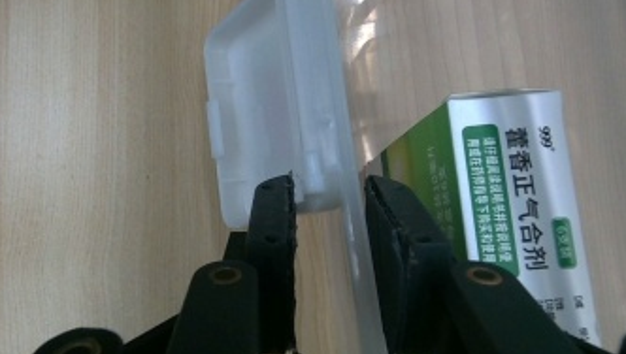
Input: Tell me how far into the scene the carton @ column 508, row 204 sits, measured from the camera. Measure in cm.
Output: 9.8 cm or so.
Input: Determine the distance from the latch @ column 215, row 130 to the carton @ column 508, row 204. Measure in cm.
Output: Around 8.5 cm.
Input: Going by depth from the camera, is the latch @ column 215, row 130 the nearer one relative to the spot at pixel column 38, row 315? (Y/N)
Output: Y
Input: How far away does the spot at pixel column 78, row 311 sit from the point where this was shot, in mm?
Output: The camera is 175 mm from the spot at pixel column 78, row 311.
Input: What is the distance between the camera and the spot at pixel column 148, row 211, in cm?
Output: Estimated at 18.4 cm.
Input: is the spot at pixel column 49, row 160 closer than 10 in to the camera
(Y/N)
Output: Y
